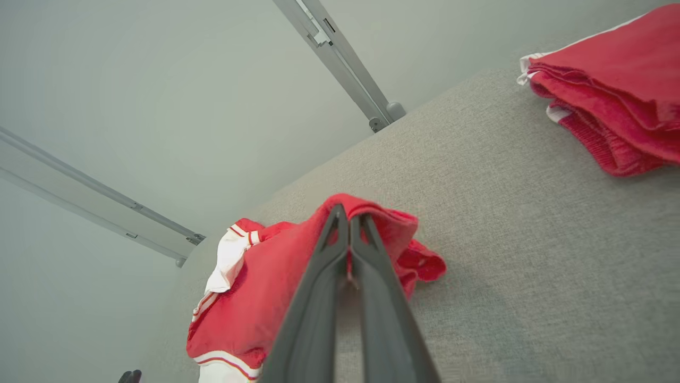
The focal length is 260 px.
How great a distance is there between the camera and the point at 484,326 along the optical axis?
179 mm

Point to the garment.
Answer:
(255,298)

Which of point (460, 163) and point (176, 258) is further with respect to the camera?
point (176, 258)

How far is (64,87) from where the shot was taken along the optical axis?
608 mm

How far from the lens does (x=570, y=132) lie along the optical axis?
0.21m

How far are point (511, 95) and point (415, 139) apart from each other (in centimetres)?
11.3

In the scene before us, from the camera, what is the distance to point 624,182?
0.17 meters

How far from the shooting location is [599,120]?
164 millimetres

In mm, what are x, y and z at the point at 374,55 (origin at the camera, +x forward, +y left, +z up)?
(574, -79, 302)

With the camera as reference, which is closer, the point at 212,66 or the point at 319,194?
the point at 319,194

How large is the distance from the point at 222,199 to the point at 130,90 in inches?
16.71

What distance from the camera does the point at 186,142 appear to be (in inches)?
29.13

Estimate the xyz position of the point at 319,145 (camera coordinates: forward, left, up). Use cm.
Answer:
(75.5, 5.8, 13.3)

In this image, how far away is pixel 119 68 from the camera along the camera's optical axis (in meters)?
0.58

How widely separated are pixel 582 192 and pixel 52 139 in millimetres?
1156

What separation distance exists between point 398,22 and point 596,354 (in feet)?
1.89

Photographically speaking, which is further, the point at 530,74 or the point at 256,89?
the point at 256,89

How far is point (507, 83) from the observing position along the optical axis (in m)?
0.30
